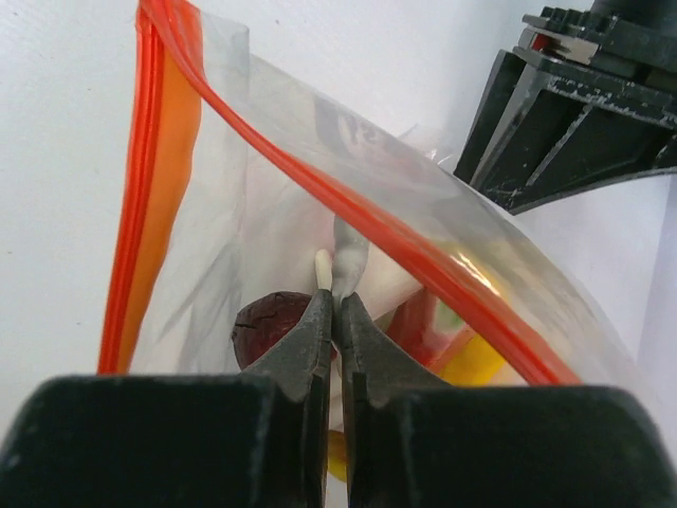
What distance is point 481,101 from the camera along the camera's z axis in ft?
0.743

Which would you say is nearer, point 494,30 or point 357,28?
point 357,28

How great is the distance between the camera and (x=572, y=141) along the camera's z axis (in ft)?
0.566

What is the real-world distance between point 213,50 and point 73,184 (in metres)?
0.096

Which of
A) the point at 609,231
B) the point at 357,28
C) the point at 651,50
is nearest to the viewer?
the point at 651,50

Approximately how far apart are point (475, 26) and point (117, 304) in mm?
333

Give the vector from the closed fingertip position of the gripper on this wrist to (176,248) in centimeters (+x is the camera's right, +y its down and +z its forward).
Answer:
(-8.0, -2.0, 5.5)

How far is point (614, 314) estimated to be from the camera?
499 millimetres

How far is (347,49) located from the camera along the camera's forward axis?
10.33 inches

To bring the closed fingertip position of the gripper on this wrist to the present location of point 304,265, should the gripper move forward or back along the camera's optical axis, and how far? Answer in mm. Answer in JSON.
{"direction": "forward", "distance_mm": 92}

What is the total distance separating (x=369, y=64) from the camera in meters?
0.273

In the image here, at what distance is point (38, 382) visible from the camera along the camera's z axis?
172mm

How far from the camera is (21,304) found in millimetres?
168

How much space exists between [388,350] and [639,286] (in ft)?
1.957

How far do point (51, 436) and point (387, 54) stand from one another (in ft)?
0.976

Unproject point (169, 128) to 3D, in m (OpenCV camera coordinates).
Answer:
(-0.084, -0.061, 0.200)

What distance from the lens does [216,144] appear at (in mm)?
214

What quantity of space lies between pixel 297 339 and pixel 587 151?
0.500ft

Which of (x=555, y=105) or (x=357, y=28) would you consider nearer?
(x=555, y=105)

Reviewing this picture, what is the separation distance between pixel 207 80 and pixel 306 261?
0.356ft

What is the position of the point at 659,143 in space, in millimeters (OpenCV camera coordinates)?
(130, -45, 167)

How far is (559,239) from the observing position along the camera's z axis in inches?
16.44

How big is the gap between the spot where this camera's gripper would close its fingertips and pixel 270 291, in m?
0.091

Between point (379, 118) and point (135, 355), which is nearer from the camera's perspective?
point (135, 355)

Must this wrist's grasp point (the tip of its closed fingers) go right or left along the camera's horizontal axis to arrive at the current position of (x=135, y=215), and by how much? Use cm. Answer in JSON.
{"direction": "left", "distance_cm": 9.4}

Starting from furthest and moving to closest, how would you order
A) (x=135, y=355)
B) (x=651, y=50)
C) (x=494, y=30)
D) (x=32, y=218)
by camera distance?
(x=494, y=30) > (x=135, y=355) > (x=32, y=218) > (x=651, y=50)

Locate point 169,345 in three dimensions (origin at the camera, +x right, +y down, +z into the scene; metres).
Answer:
(-0.084, 0.045, 0.202)
